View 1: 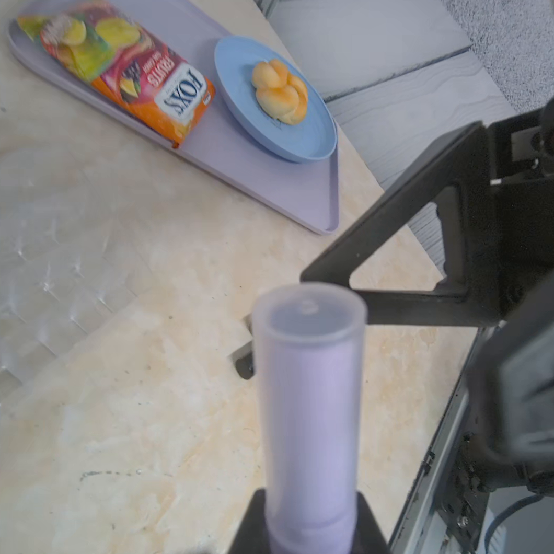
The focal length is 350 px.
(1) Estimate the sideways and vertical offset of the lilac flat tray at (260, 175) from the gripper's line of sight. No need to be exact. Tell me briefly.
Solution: 4 cm to the left and 2 cm up, roughly.
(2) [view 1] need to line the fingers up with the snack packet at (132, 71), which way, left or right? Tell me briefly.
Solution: I'd say left.
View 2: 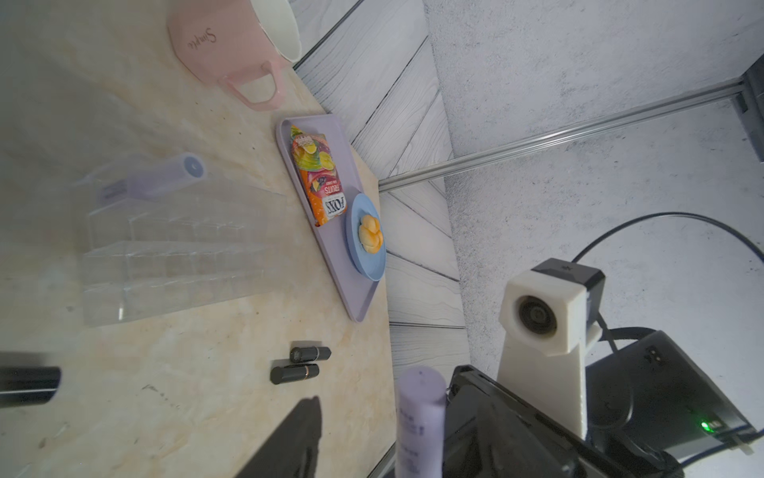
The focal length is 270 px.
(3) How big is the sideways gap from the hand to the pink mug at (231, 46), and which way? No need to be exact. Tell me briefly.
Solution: For the pink mug at (231, 46): 15 cm to the left.
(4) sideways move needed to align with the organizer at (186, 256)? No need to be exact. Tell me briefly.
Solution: 19 cm to the left or so.
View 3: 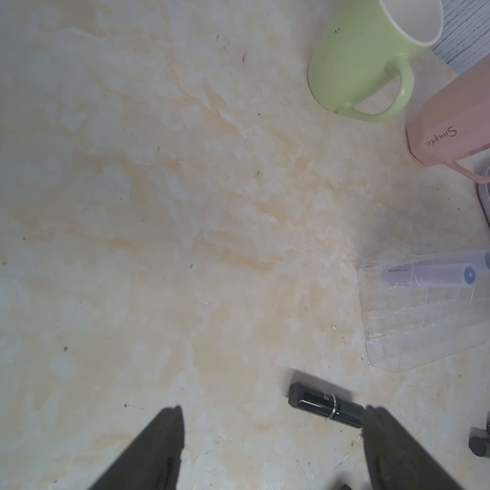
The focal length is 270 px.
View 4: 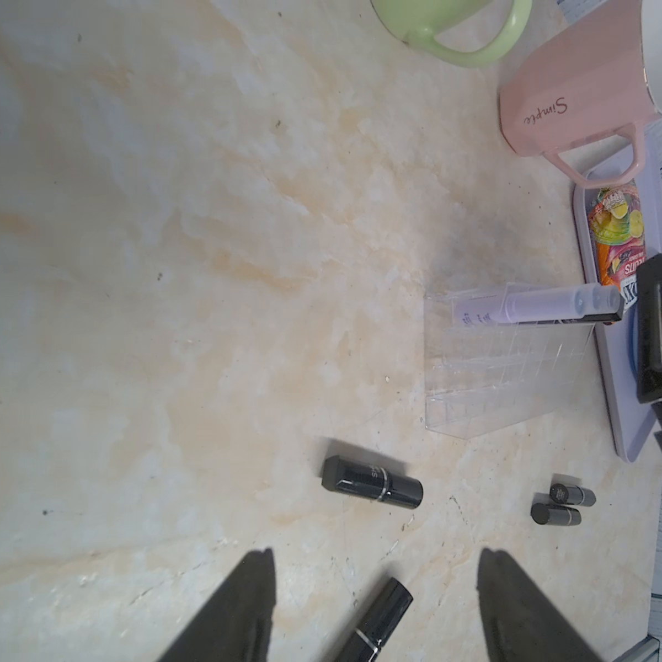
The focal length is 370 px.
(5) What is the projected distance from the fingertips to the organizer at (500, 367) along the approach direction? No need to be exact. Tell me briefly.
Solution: Roughly 23 cm.
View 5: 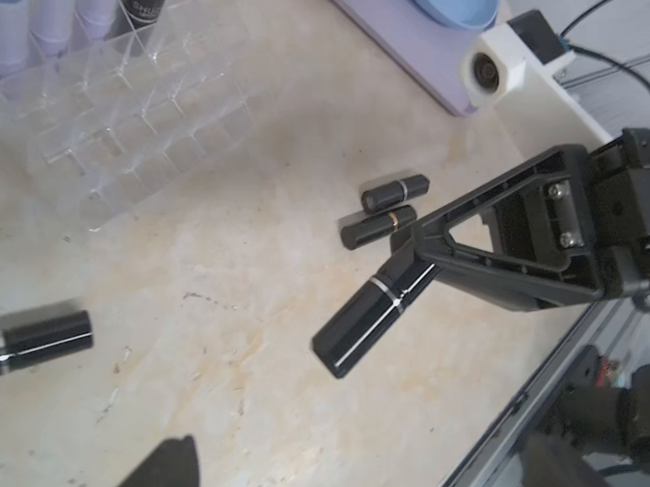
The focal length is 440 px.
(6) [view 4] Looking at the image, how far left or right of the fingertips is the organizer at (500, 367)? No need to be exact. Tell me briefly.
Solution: 12 cm to the right, more or less.
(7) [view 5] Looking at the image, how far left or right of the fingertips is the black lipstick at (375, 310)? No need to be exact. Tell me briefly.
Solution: Approximately 1 cm to the right.
